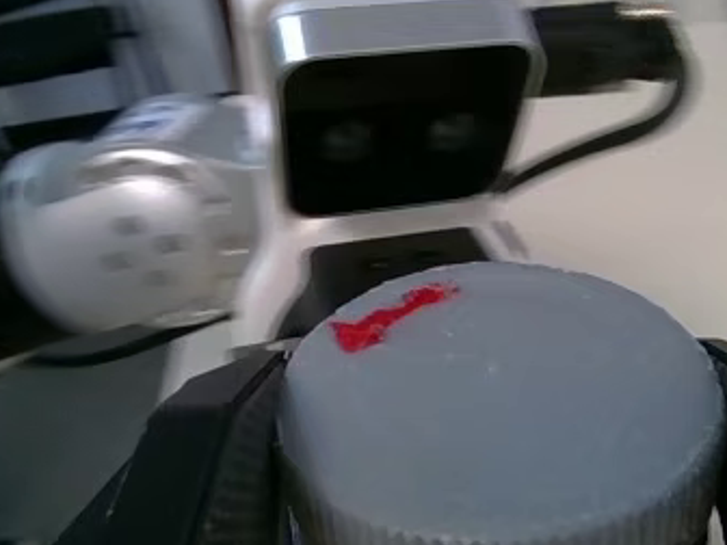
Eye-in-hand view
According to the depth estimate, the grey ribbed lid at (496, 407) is 88 mm from the camera.
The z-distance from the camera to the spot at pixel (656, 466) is 79 mm.
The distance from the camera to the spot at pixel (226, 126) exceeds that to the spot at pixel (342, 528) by 177 mm.
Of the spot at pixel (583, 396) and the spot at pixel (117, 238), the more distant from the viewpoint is the spot at pixel (117, 238).
